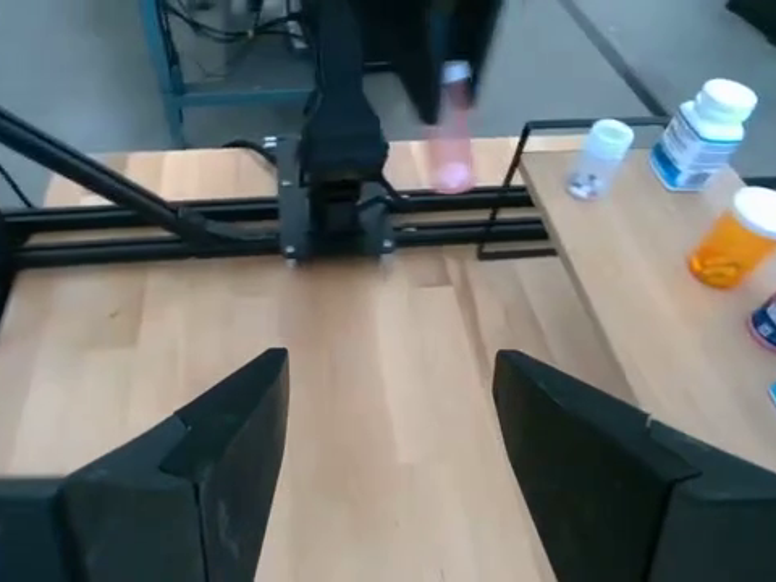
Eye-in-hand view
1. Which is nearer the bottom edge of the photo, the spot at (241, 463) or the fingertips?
The spot at (241, 463)
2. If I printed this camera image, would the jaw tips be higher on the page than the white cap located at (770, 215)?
No
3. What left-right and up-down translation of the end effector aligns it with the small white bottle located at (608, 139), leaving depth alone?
8.0 inches right, 0.8 inches up
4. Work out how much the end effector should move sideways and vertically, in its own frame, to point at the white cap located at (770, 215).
11.0 inches right, 0.9 inches down
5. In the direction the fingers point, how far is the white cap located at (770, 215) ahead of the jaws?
Around 9.7 inches
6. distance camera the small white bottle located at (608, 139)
Around 16.3 inches
